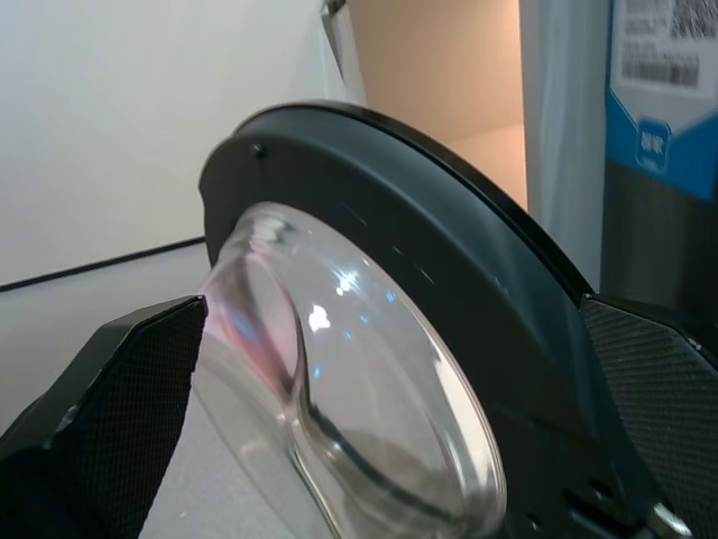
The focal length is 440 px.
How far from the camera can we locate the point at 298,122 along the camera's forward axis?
0.796 ft

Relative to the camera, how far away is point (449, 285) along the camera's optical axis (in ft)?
0.634

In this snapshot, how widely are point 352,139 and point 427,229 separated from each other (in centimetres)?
6.4

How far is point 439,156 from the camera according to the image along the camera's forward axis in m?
0.208

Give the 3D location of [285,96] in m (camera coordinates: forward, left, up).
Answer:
(1.471, 0.237, 0.581)

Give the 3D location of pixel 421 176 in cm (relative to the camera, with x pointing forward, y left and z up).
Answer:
(20.0, -3.0, 4.2)

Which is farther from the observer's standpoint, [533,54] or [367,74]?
[367,74]

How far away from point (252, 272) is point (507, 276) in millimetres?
169

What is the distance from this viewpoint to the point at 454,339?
0.663 feet

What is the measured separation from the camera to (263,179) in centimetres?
26.6

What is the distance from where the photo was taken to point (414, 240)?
0.650ft

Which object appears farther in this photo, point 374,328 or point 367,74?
point 367,74

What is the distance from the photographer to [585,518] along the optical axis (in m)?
0.188

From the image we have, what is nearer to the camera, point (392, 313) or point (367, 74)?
point (392, 313)

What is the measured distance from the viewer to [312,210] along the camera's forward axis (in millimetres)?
241

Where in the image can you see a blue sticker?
(661, 124)

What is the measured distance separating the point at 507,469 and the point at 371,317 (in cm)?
9.9

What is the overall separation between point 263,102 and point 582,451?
1.504 m
